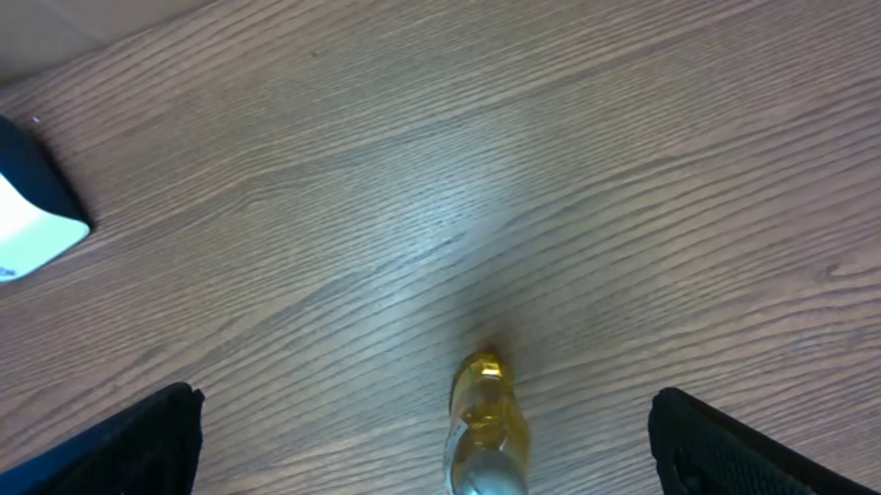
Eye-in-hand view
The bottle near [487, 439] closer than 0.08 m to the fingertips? no
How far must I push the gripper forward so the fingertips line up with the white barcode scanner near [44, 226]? around 232 mm
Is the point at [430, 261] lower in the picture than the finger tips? no
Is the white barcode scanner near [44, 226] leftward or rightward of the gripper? left
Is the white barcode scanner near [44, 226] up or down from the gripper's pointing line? down
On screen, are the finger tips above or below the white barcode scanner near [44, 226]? below
